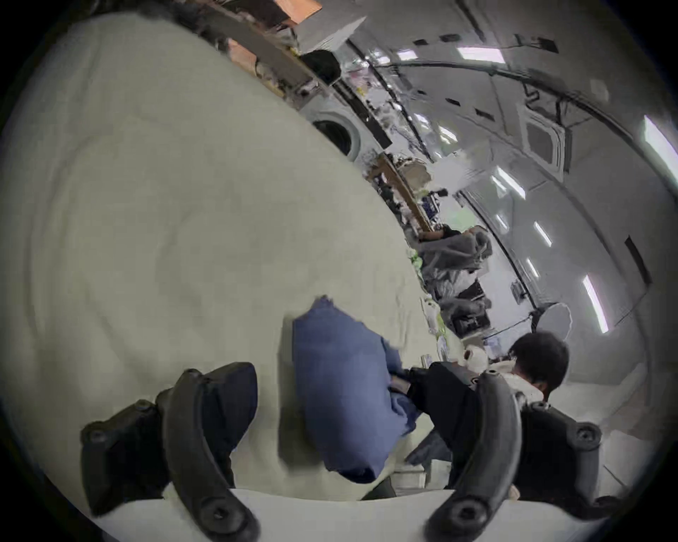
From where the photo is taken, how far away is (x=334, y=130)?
1101 millimetres

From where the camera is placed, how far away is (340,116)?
3.312 ft

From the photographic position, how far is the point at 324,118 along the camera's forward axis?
1006mm
